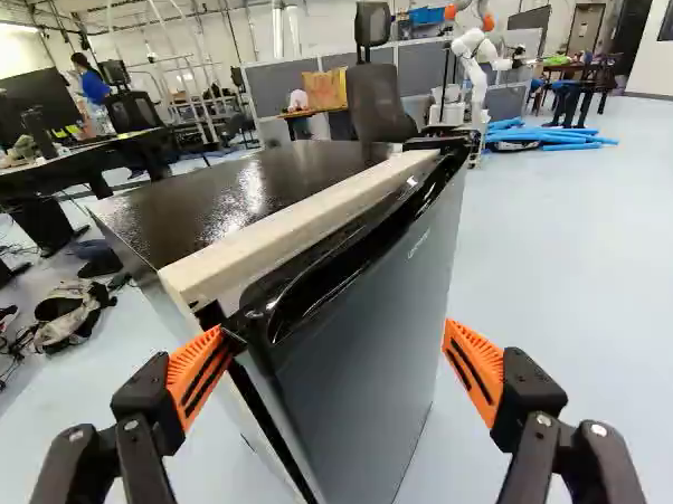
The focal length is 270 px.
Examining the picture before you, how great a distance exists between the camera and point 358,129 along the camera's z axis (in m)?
1.54

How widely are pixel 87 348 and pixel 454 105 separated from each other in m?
3.40

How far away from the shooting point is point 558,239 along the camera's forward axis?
156.0cm

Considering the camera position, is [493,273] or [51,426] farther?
[493,273]

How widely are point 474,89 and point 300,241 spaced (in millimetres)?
3229

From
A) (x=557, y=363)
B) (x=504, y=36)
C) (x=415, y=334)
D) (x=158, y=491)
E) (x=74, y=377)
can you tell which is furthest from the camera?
(x=504, y=36)

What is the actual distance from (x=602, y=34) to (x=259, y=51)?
7.58m

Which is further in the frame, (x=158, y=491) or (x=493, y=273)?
(x=493, y=273)

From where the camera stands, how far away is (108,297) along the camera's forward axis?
1.55 meters

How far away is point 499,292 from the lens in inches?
48.87

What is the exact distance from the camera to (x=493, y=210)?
1.99 meters

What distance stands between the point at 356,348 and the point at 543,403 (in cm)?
16.2

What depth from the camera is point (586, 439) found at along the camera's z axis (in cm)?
9.2

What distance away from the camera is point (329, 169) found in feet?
1.35

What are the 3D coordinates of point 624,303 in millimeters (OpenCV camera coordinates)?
(1248, 222, 1094)

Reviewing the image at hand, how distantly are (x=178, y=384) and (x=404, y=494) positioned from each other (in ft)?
2.70

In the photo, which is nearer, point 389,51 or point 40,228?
point 40,228

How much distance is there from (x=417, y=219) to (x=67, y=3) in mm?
7276

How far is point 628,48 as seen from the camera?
534.3 cm

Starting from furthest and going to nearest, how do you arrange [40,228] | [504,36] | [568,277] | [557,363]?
[504,36] > [40,228] > [568,277] > [557,363]

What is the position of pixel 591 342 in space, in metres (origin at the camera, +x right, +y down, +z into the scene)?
(0.964, 0.341, 0.952)

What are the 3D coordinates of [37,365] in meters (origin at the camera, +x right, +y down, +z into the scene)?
(-1.411, 0.536, 1.189)

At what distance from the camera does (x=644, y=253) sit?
1.36m
